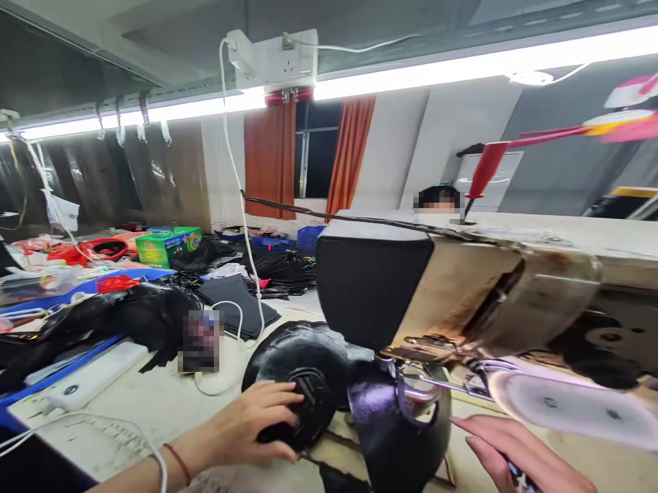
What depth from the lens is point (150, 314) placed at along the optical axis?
42.7 centimetres

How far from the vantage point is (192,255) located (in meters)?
1.13

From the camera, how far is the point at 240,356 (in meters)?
0.46

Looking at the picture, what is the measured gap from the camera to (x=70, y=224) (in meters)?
0.89

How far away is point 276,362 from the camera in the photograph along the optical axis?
41.2 centimetres

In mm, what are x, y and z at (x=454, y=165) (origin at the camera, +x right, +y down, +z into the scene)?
(1524, -1380, 3153)

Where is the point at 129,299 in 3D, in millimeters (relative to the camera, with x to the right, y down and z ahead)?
(-470, 171, 417)

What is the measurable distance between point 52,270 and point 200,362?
0.75 metres

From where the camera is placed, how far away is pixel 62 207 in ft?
2.77

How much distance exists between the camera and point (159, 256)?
0.99 metres

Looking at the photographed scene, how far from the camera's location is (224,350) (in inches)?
18.52

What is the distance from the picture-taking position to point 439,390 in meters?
0.30

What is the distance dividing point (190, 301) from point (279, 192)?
10.147 feet

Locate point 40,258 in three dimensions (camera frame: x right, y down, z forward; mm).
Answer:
(-1355, 78, 726)

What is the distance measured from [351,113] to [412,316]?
3.43 meters
